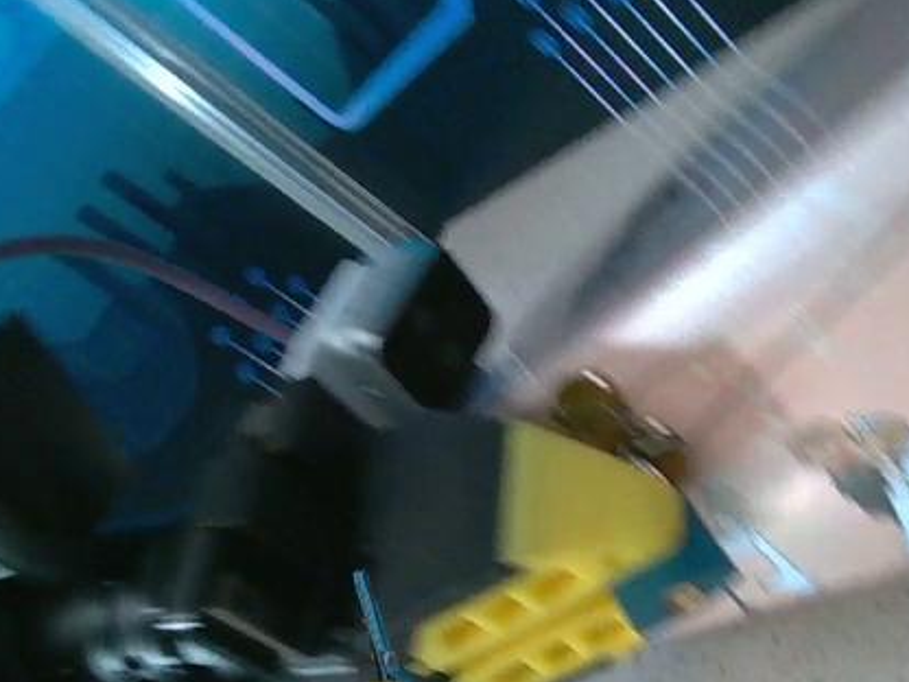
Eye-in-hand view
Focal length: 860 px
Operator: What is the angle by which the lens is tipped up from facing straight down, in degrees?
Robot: 70
